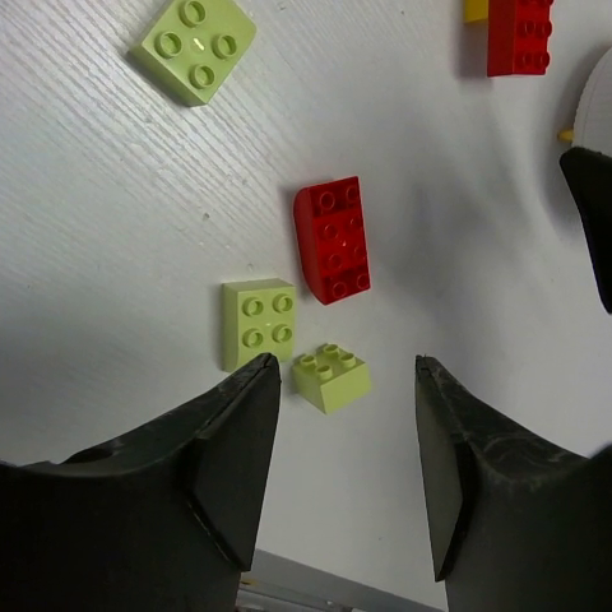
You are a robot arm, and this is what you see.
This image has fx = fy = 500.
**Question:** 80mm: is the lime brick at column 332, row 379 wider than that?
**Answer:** No.

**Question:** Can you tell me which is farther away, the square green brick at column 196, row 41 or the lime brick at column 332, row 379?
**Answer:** The lime brick.

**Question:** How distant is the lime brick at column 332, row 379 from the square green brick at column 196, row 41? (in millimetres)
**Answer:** 168mm.

